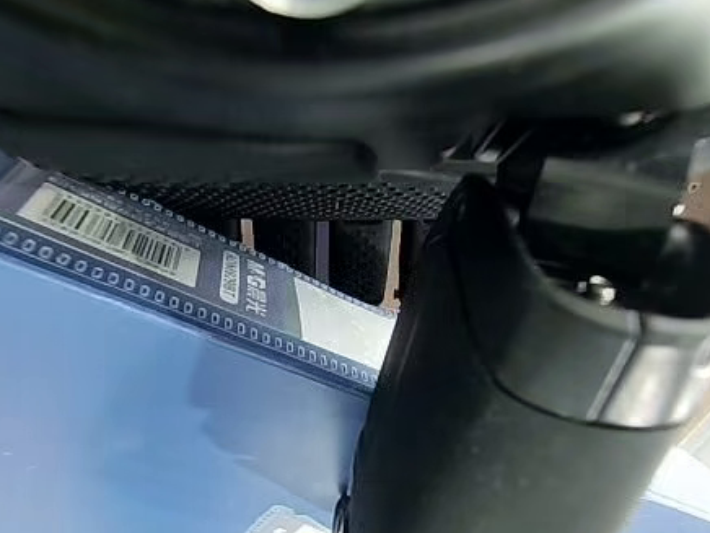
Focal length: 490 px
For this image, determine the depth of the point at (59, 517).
About 0.126m

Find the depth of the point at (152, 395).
About 0.102m

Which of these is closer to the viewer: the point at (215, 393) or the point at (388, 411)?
The point at (388, 411)

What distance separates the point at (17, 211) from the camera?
About 0.089m

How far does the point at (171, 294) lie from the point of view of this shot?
About 0.095m

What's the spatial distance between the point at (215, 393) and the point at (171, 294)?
About 0.023m

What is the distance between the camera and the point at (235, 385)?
About 0.100m

